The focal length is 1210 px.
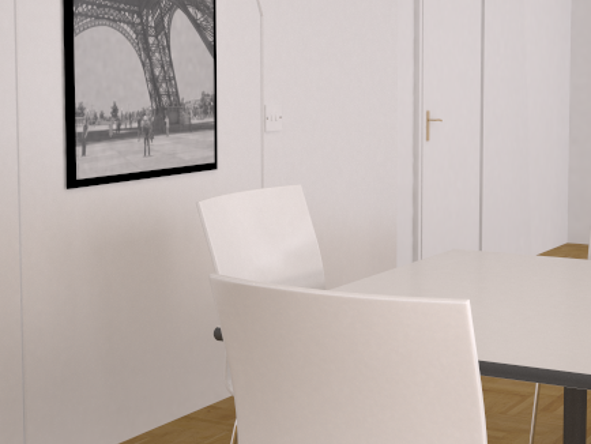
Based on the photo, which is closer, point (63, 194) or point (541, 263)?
point (541, 263)

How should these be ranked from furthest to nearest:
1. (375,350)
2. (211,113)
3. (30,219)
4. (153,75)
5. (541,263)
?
(211,113) > (153,75) > (30,219) > (541,263) > (375,350)

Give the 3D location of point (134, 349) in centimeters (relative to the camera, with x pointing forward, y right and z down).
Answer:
(419, -54, 43)

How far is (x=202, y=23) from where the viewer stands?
4.34 m

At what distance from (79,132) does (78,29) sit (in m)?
0.32

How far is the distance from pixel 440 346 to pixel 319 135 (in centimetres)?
332

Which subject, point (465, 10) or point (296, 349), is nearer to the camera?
point (296, 349)

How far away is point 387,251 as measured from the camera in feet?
18.8

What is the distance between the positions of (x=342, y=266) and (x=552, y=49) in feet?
10.7

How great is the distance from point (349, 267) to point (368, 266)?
0.59 ft

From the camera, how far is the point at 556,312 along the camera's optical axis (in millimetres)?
2676

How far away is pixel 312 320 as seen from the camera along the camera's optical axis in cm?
192

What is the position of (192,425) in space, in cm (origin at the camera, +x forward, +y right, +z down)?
(434, -36, 71)

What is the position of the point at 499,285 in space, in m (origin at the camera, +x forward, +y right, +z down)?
(3.01, 0.51, 0.16)

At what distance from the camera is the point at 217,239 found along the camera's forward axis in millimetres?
3041

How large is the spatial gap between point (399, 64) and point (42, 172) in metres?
2.71

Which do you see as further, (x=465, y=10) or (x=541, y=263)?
(x=465, y=10)

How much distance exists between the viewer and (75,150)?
3.86m

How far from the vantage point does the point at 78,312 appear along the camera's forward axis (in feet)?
12.9

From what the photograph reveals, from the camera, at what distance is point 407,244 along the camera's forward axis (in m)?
6.27

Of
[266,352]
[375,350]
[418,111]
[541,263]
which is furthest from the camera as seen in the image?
[418,111]

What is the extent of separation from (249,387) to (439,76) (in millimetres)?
4514

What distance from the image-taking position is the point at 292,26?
488 cm
